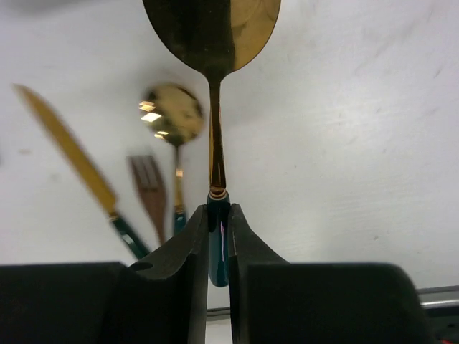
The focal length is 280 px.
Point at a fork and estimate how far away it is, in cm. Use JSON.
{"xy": [144, 168], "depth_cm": 20.5}
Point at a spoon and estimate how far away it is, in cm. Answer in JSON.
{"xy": [214, 36], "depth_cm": 10.9}
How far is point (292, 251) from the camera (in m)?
0.24
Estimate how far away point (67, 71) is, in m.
0.17
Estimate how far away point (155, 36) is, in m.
0.16
